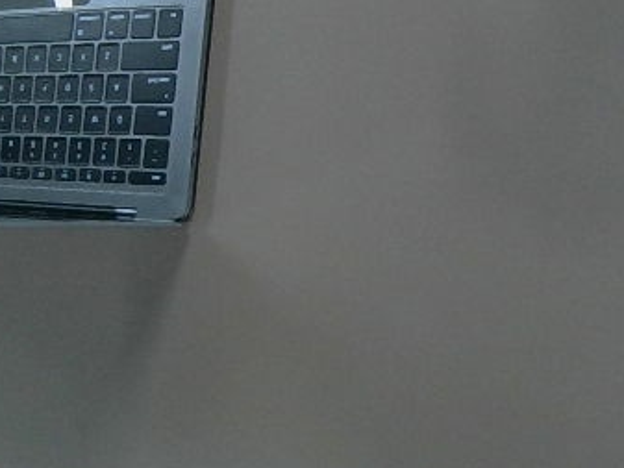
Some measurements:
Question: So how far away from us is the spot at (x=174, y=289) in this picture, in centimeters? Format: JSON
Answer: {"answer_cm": 49}

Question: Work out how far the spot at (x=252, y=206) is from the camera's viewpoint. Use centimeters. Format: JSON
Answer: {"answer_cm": 46}

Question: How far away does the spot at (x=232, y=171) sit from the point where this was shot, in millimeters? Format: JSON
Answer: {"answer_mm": 470}

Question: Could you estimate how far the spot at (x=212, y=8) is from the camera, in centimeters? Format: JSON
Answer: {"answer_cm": 48}

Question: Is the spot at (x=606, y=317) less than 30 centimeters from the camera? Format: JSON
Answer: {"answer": false}

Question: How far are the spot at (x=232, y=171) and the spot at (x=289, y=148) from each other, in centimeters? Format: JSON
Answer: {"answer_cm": 4}

